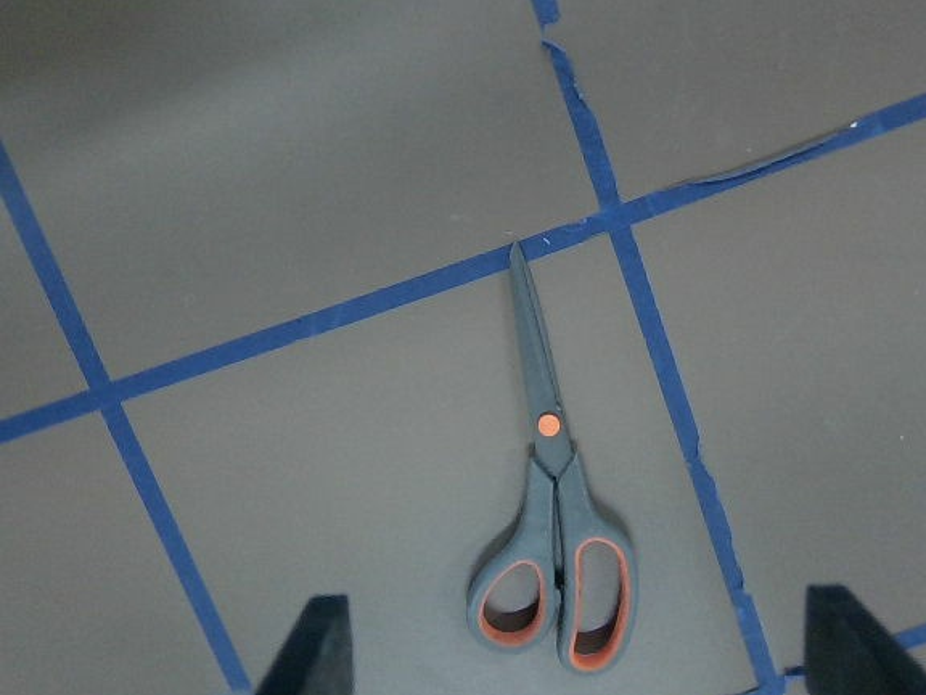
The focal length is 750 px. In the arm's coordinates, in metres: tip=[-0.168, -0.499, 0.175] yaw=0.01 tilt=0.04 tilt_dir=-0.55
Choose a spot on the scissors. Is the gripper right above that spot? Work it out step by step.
Scissors: at (558, 525)
Where the gripper would land: (534, 417)
Error right in the picture: about 0.009 m
Error up in the picture: about -0.051 m
Picture right, in the arm's axes = (cos(yaw), sin(yaw)) = (cos(0.01), sin(0.01)) = (1.000, 0.010)
Picture up, in the arm's axes = (-sin(yaw), cos(yaw)) = (-0.010, 1.000)
Move = error right * picture right + error up * picture up = 0.009 * (1.000, 0.010) + (-0.051) * (-0.010, 1.000) = (0.010, -0.051) m
Target = tip + move = (-0.168, -0.499) + (0.010, -0.051) = (-0.158, -0.550) m
Length of the move = sqrt(0.010^2 + (-0.051)^2) = 0.052 m
Lined up (within 0.02 m)? 0.052 >= 0.02, so no
